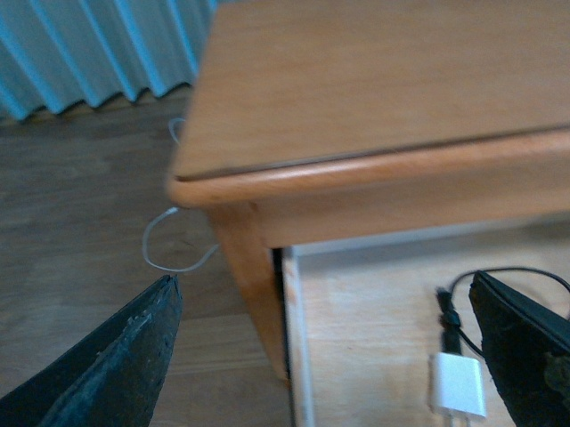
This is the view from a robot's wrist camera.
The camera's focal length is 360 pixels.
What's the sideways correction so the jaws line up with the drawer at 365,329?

Right by 76mm.

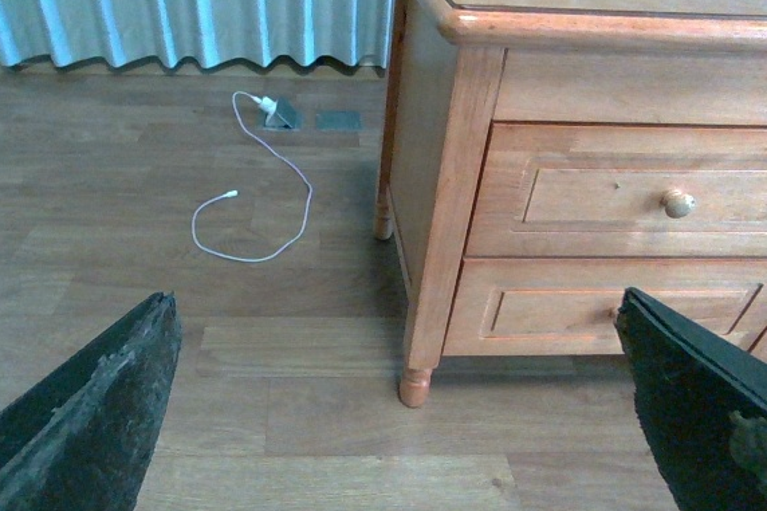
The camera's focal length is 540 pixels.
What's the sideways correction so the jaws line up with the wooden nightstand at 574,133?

Right by 198mm.

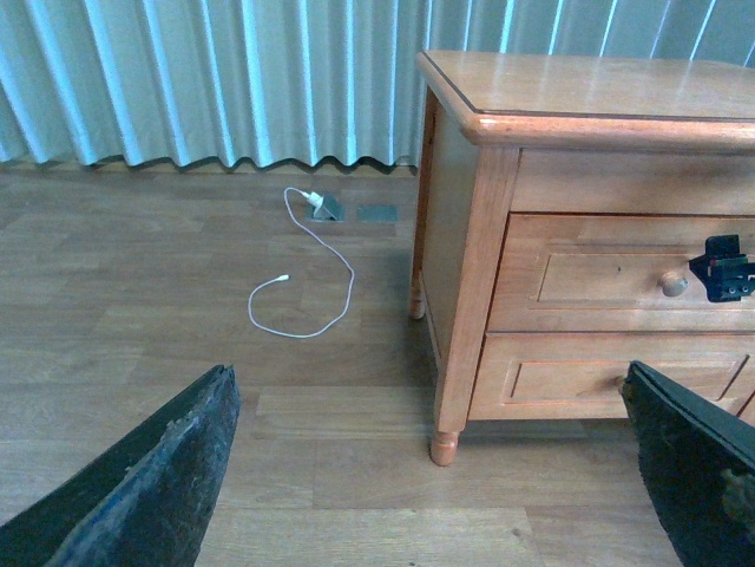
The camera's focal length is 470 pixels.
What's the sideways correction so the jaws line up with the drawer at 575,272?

Right by 200mm.

